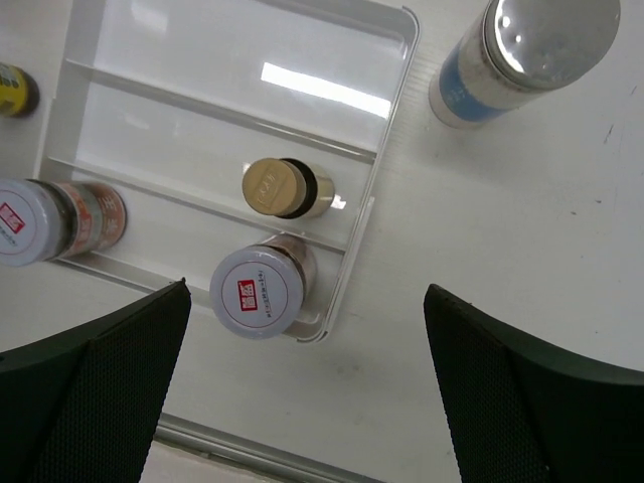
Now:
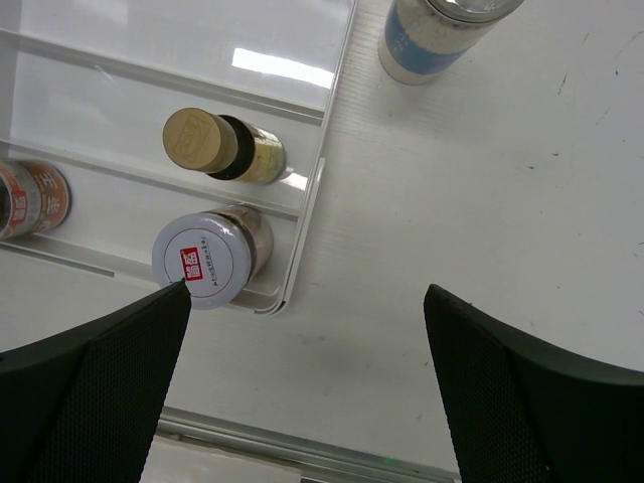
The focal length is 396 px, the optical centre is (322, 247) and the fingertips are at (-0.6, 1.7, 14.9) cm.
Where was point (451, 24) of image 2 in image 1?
[515, 87]
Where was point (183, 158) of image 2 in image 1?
[260, 204]
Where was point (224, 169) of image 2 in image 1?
[292, 212]
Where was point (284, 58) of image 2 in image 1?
[340, 99]
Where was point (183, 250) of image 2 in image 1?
[241, 281]
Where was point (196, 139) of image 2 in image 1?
[274, 188]
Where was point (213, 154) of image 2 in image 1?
[288, 202]
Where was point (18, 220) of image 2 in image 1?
[82, 241]
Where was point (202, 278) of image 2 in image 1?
[257, 309]
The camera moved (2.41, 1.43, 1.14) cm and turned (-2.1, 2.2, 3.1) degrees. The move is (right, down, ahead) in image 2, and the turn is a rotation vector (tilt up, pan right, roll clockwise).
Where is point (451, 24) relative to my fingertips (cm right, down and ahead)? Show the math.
In image 1: (515, 87)
Lens distortion: small
With the camera's turn undone = (515, 87) rotated by (2.1, -2.2, -3.1) degrees = (490, 63)
Disparity in x = 490 - 451 = 39 px
Pixels from centre = 490 - 322 = 168 px
Depth = (focal length * move right - pixels from centre * move ahead) / disparity = (396 * 2.41 - 168 * 1.14) / 39 = (954.36 - 191.52) / 39 = 762.84 / 39 = 19.6 cm
Right of the camera: about 6.4 cm
Down from the camera: about -11.3 cm
Offset = (right, down, depth) - fingertips = (6.4, -11.3, 19.6) - (-0.6, 1.7, 14.9) = (7.0, -13.0, 4.7) cm
Would closing now pinch that exact spot? no
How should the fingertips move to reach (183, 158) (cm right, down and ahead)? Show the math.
In image 1: (260, 204)
Lens distortion: small
With the camera's turn undone = (260, 204) rotated by (2.1, -2.2, -3.1) degrees = (241, 193)
Disparity in x = 241 - 183 = 58 px
Pixels from centre = 241 - 322 = -81 px
Depth = (focal length * move right - pixels from centre * move ahead) / disparity = (396 * 2.41 - (-81) * 1.14) / 58 = (954.36 - (-92.34)) / 58 = 1046.7 / 58 = 18.0 cm
Right of the camera = (x - centre x) * depth / focal length = (183 - 322) * 18.0 / 396 = -6.3 cm
Down from the camera = (y - centre y) * depth / focal length = (158 - 247) * 18.0 / 396 = -4.0 cm
Offset = (right, down, depth) - fingertips = (-6.3, -4.0, 18.0) - (-0.6, 1.7, 14.9) = (-5.7, -5.7, 3.1) cm
Would closing now pinch that exact spot? no
